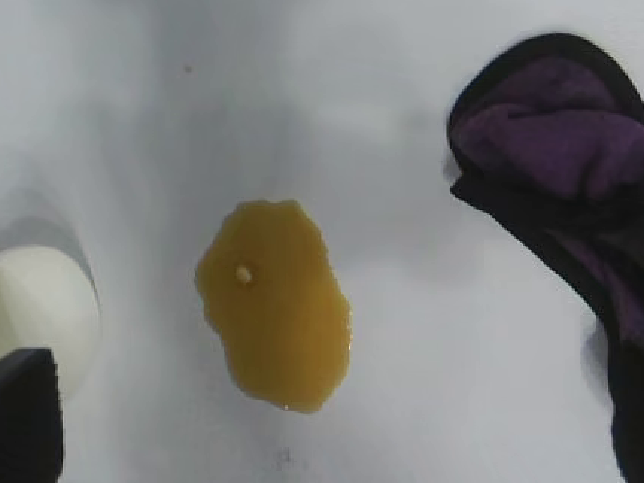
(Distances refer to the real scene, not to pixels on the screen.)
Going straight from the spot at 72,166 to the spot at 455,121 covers 0.16 m.
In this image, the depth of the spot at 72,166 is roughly 0.32 m.
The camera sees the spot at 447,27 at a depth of 0.26 m.
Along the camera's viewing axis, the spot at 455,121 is 0.26 m out.
